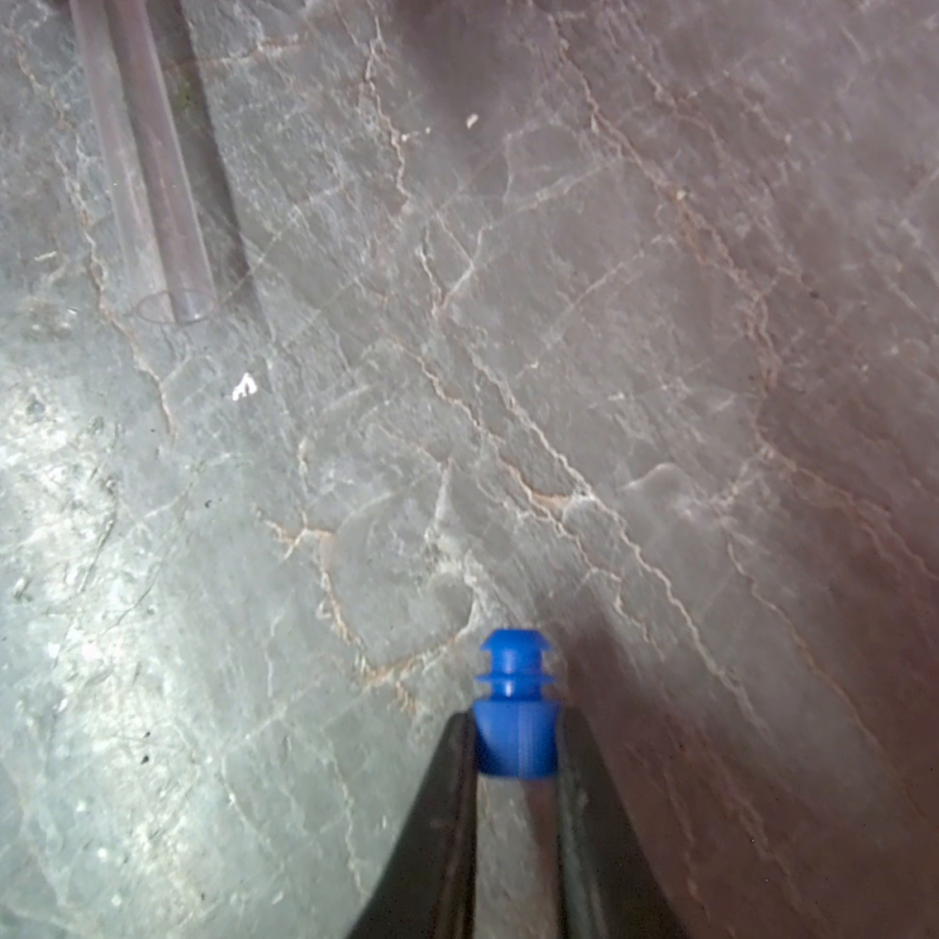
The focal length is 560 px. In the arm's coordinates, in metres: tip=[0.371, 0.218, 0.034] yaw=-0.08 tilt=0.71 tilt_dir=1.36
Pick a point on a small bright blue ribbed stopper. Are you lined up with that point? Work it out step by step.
Small bright blue ribbed stopper: pixel (512, 669)
Going straight down, the gripper lands at: (511, 753)
Gap right in the image ≈ -0.001 m
Gap up in the image ≈ 0.013 m
Image right, in the arm's axes = (cos(yaw), sin(yaw)) = (cos(-0.08), sin(-0.08)) = (0.997, -0.080)
Image up, in the arm's axes = (-sin(yaw), cos(yaw)) = (0.080, 0.997)
Move = gap right × image right + gap up × image up = -0.001 × (0.997, -0.080) + 0.013 × (0.080, 0.997) = (0.000, 0.013) m
Target = tip + move = (0.371, 0.218) + (0.000, 0.013) = (0.371, 0.231) m
Distance to move = √(0.000² + 0.013²) = 0.013 m
Lined up (within 0.02 m)? 0.013 < 0.02, so yes
